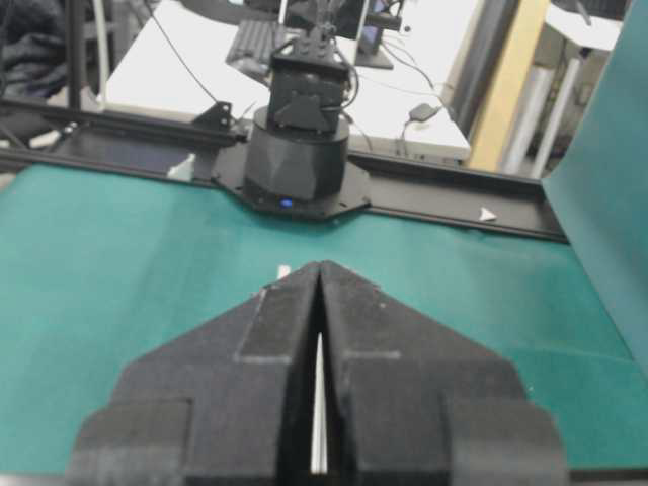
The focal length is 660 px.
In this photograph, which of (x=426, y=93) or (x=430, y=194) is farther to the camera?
(x=426, y=93)

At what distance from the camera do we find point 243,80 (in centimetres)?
121.7

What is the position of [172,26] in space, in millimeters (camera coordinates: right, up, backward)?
(-323, 498, -1444)

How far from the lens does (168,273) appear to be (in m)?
0.632

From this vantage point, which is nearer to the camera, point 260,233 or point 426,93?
point 260,233

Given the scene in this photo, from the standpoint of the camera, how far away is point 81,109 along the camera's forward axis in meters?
0.876

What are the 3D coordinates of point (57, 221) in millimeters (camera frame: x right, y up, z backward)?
(-269, 33, -675)

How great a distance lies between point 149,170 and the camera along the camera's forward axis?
0.796 meters

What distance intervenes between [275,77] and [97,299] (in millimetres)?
272

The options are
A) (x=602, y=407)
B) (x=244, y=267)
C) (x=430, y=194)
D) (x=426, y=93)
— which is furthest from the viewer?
(x=426, y=93)

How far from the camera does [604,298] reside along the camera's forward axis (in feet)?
2.306

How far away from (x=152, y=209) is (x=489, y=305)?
0.380 metres

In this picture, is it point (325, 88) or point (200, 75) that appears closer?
point (325, 88)

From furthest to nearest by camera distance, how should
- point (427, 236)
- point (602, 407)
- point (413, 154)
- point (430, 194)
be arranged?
point (413, 154) → point (430, 194) → point (427, 236) → point (602, 407)

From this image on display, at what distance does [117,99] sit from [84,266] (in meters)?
0.494

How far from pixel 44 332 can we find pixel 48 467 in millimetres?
135

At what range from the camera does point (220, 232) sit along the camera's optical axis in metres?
0.712

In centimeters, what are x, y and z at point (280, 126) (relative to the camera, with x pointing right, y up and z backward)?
(-4.0, 13.3, -68.9)

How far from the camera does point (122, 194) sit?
0.743 meters

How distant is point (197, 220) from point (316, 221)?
13.3cm

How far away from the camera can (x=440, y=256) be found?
75.3cm

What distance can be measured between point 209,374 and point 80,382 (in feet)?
1.516

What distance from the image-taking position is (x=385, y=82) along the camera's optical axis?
1389 mm
